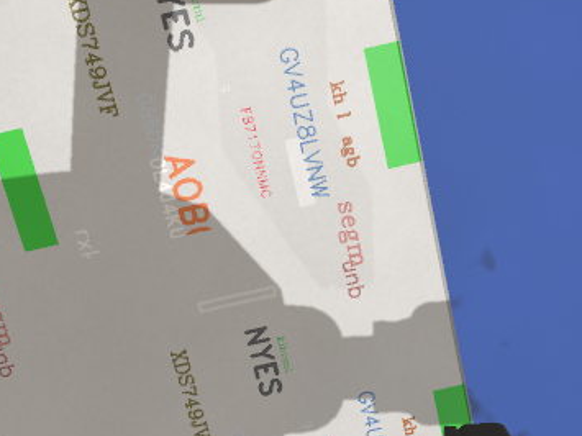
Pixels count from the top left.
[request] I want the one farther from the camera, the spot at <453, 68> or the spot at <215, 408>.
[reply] The spot at <453, 68>.
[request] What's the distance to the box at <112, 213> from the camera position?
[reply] 5.7 inches.
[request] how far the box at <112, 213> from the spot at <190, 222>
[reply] 0.5 inches.
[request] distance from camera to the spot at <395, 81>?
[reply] 5.5 inches.
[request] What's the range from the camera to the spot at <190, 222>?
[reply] 5.7 inches.
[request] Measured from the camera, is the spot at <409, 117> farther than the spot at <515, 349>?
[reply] No.
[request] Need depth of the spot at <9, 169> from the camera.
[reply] 5.5 inches.
